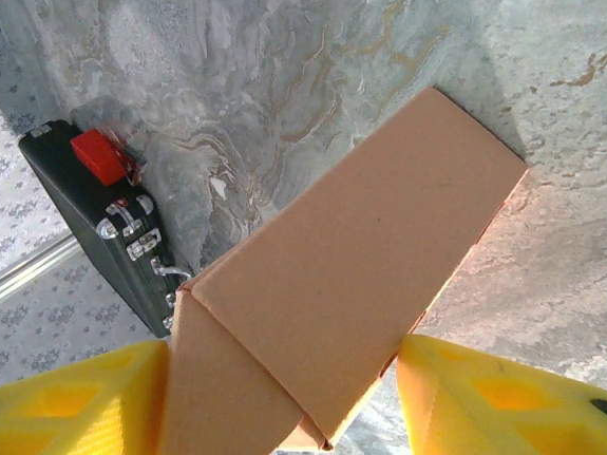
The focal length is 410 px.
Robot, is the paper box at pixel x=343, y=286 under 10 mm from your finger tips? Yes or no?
no

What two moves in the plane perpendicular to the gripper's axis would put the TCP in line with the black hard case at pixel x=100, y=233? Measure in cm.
18.4 cm left / 13.6 cm down

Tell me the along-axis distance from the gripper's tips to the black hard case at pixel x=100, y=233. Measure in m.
0.297 m

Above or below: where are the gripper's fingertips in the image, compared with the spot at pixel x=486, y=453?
above

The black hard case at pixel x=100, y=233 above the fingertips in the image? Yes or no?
yes

